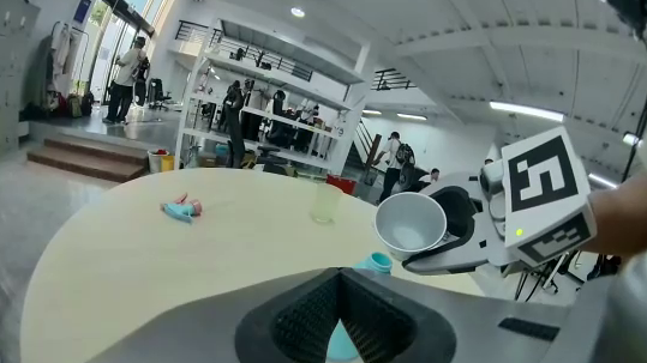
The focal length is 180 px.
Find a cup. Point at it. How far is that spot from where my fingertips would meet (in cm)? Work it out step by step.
Where the fingertips would meet: at (348, 264), depth ≈ 11.0 cm
Cup: at (412, 223), depth ≈ 21.4 cm
Forward = object depth - fingertip depth = 21.4 - 11.0 = 10.4 cm
Right of the fingertips ≈ 8.8 cm
Down from the fingertips ≈ -0.1 cm
Straight-line distance = sqrt(forward^2 + right^2 + down^2) = sqrt(10.4^2 + 8.8^2 + (-0.1)^2) = 13.6 cm
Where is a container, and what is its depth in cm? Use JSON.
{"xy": [377, 261], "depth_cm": 17.6}
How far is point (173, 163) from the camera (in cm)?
163.8
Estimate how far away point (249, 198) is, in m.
0.50
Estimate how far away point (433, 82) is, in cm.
326.0
